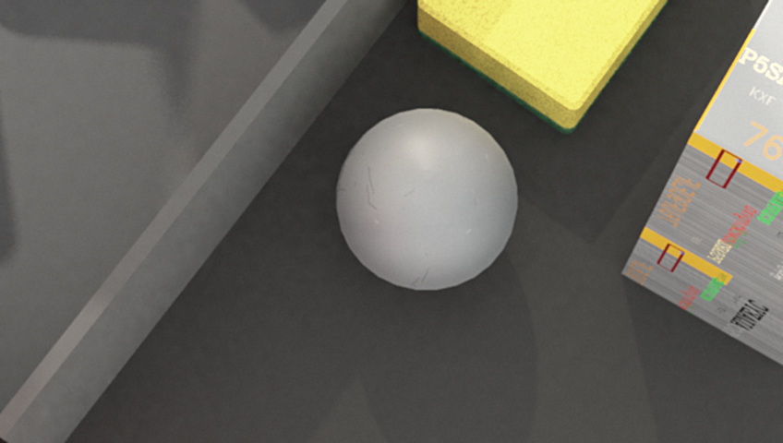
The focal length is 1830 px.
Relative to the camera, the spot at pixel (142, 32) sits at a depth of 28.5 inches.
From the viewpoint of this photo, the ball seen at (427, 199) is 25.2 inches away.
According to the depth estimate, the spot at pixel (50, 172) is 28.0 inches from the camera.
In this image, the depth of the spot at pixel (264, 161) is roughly 27.1 inches.
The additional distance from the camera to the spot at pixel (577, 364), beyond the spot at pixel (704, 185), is 5.3 inches.
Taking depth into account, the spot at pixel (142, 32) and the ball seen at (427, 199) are 6.1 inches apart.
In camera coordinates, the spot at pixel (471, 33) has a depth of 27.2 inches.
